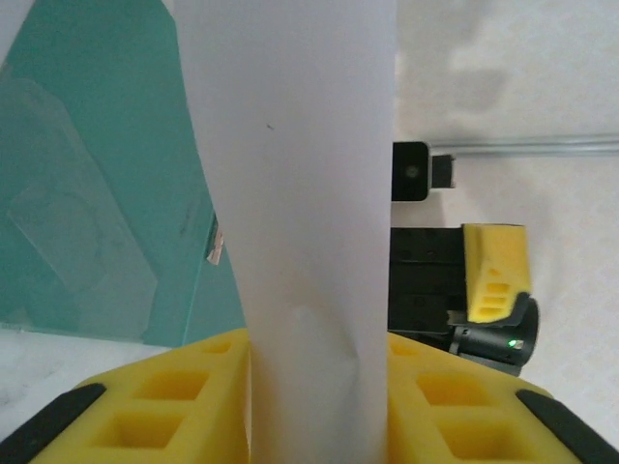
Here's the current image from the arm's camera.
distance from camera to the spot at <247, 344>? 8.1 centimeters
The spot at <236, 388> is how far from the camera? 7.1 centimeters
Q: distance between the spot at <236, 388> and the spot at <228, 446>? 1.0 centimeters
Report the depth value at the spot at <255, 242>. 7.0 centimeters
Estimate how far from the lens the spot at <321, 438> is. 6.9 centimeters
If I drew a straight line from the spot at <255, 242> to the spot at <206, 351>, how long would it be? 2.6 centimeters
